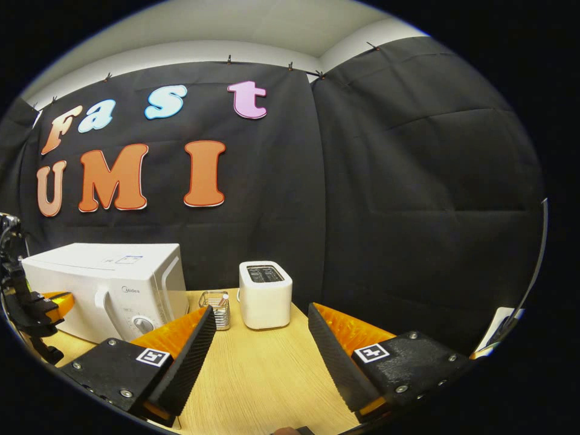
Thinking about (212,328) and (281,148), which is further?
(281,148)

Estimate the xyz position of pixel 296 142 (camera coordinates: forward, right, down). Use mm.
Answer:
(825, 39, -385)

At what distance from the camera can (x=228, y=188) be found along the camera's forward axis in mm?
696

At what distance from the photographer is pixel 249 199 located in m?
0.732

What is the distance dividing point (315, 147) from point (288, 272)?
0.661 metres

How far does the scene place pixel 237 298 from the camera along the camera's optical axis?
1.920 feet

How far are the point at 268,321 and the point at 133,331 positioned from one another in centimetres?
31.2

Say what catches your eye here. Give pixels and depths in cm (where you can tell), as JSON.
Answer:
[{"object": "wooden table", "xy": [257, 374]}, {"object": "microwave", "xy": [111, 280], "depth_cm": 19.4}, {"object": "small clear holder", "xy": [217, 307]}, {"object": "white toaster", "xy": [264, 294], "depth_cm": 40.5}]

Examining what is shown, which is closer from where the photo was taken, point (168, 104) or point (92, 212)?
point (92, 212)

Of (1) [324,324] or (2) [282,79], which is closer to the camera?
(1) [324,324]

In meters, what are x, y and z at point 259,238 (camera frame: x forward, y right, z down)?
(0.752, -0.119, 0.094)

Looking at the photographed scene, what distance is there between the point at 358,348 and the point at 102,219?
85.4cm

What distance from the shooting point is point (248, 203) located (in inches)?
28.70

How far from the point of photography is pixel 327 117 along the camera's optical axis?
0.886 m

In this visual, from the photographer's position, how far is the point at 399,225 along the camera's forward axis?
2.037 feet

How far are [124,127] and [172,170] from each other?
0.343 metres

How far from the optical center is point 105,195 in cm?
47.9

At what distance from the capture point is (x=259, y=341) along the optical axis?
0.353 metres
